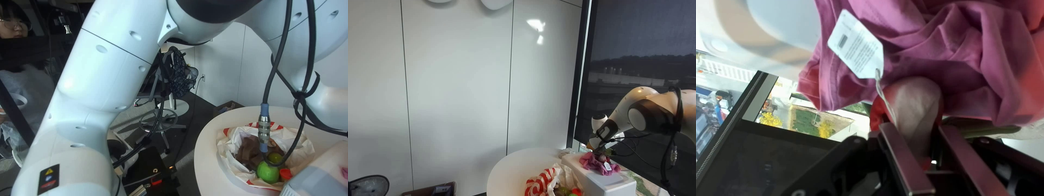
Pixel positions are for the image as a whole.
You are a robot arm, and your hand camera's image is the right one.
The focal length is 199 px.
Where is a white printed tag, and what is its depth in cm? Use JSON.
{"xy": [858, 46], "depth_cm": 14.3}
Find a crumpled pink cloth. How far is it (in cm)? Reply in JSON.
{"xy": [957, 40], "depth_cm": 12.7}
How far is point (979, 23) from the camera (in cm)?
12.3
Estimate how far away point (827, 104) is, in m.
0.178
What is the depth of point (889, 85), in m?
0.143
